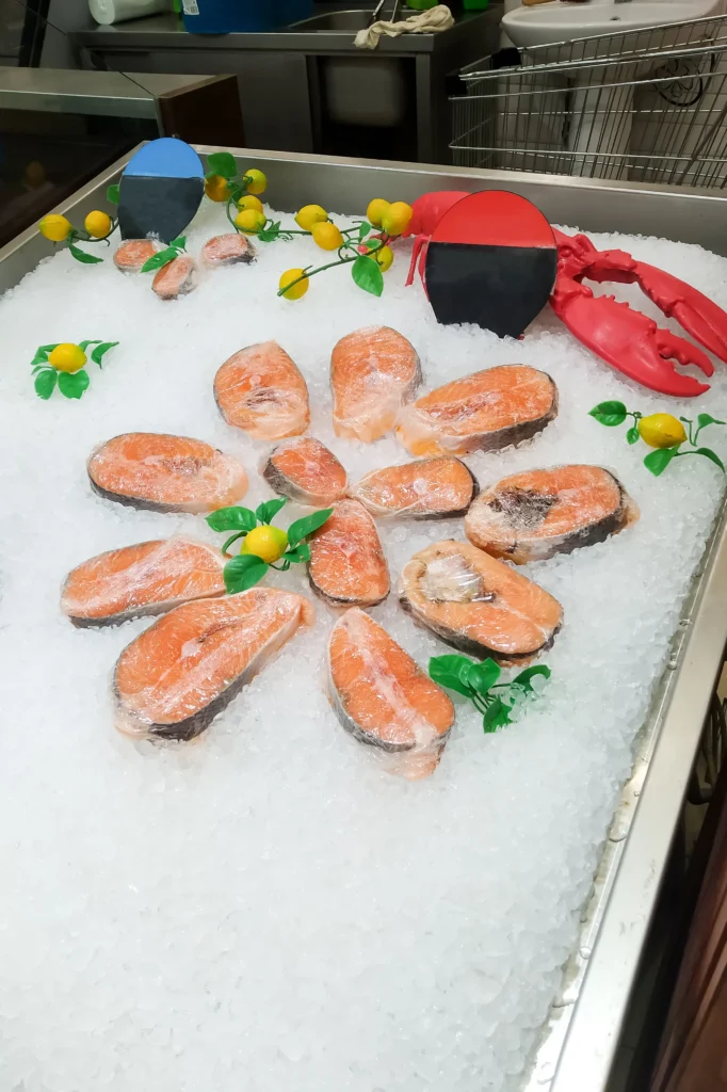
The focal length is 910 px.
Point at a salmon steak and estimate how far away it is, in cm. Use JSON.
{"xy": [200, 660], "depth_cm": 68.4}
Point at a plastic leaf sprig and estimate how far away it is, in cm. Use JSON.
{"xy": [660, 434], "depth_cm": 80.8}
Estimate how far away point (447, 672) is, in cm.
64.3
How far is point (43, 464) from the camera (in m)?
0.926
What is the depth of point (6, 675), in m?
0.730
